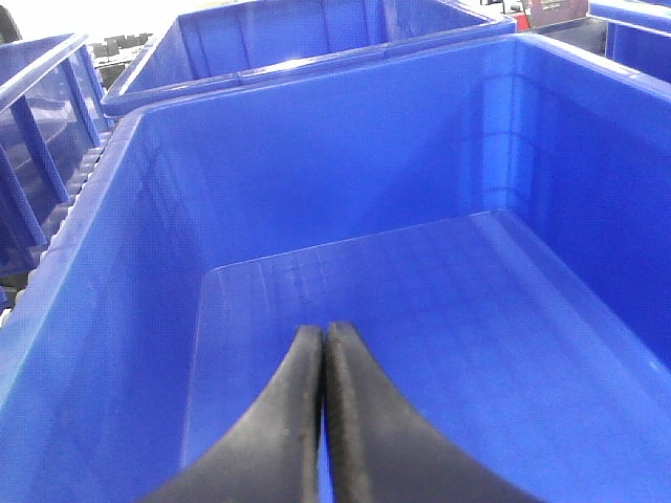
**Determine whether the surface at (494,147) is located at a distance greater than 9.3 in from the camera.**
Yes.

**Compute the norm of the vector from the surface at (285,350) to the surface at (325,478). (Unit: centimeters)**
11.4 cm.

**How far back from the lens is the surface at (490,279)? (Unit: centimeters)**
42.9 cm.

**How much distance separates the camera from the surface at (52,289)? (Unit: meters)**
0.222 m.

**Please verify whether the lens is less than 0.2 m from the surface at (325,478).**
No.

